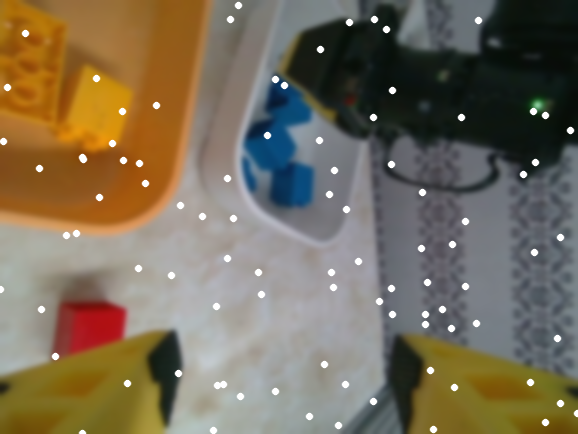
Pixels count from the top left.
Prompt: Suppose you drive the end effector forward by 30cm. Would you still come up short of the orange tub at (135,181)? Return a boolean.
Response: False

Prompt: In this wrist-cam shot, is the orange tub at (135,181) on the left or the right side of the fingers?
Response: Left for the orange tub at (135,181).

